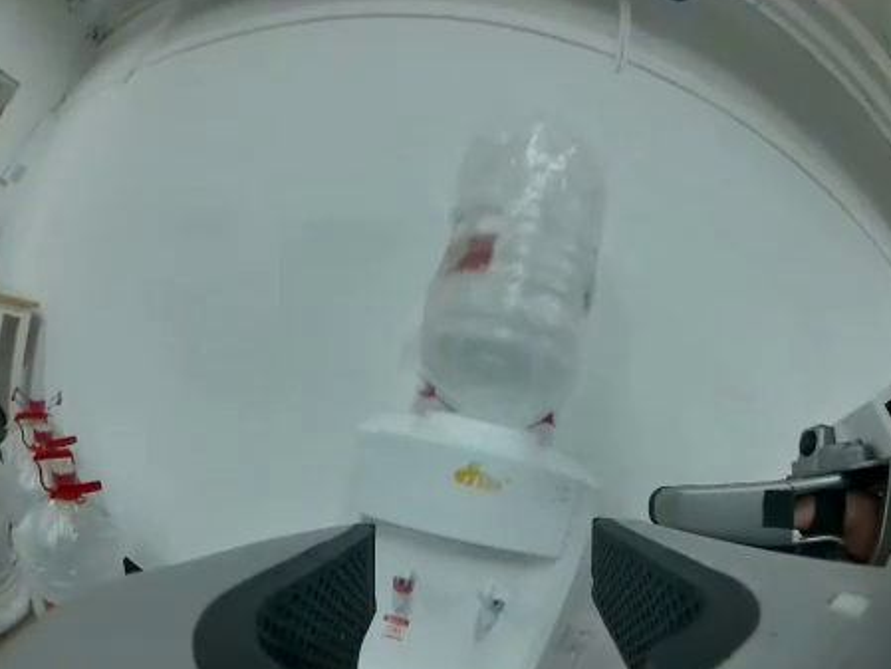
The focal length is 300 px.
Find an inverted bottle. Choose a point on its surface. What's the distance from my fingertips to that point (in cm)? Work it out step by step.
Where the fingertips would meet: at (510, 507), depth: about 11.0 cm
Inverted bottle: at (510, 290), depth: about 37.3 cm
Forward = object depth - fingertip depth = 37.3 - 11.0 = 26.3 cm
Right of the fingertips: about 1.9 cm
Down from the fingertips: about -15.4 cm
Distance = sqrt(forward^2 + right^2 + down^2) = sqrt(26.3^2 + 1.9^2 + (-15.4)^2) = 30.5 cm
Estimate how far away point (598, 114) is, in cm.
70.9
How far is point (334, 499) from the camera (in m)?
0.580
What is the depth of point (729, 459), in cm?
66.7
